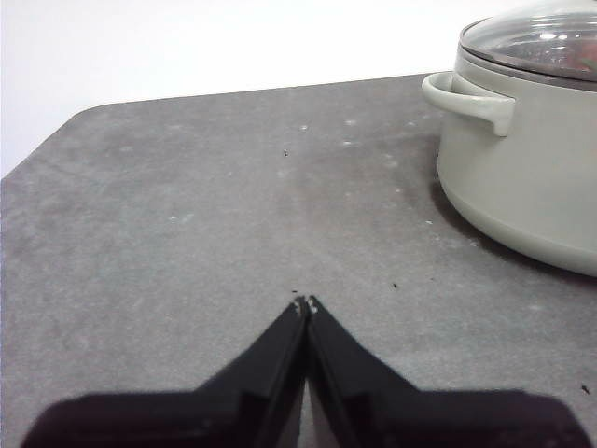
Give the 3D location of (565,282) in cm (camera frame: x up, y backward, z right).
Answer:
(-4.0, -29.3, 17.9)

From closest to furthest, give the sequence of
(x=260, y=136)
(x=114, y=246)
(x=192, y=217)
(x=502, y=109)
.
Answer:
(x=502, y=109) → (x=114, y=246) → (x=192, y=217) → (x=260, y=136)

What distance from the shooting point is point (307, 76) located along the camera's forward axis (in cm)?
75.2

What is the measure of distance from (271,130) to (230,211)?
0.692ft

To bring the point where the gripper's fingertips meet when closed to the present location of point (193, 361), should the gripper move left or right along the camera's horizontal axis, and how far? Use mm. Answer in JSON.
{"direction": "left", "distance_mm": 69}

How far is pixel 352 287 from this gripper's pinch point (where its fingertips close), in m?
0.18

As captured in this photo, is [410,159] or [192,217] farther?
[410,159]

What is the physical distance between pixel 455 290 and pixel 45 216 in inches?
15.28

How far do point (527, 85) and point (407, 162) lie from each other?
0.22 m

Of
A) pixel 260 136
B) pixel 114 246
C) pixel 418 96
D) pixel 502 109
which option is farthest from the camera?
pixel 418 96

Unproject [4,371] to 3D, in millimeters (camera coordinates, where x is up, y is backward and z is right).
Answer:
(-92, -265, -189)

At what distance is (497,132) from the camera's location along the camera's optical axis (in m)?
0.27

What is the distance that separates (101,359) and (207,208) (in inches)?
7.08

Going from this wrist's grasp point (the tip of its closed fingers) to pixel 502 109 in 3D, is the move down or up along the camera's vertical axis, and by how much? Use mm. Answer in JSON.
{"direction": "up", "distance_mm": 98}

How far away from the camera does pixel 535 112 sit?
0.25 m

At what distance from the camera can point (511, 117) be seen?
263 millimetres

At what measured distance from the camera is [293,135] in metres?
0.56

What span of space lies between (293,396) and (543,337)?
212 millimetres

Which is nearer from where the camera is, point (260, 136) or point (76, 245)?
point (76, 245)

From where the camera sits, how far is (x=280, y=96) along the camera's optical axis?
0.70m

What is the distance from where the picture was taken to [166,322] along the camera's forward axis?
29.1 cm

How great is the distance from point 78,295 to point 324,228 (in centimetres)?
20.1

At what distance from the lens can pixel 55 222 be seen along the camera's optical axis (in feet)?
1.35

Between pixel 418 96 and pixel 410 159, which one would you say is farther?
pixel 418 96

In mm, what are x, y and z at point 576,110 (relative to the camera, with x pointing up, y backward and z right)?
(63, -234, 149)

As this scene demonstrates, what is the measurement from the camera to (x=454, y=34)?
0.75 metres

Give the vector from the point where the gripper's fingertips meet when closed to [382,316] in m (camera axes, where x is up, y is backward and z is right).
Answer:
(-0.034, -0.148, 0.052)
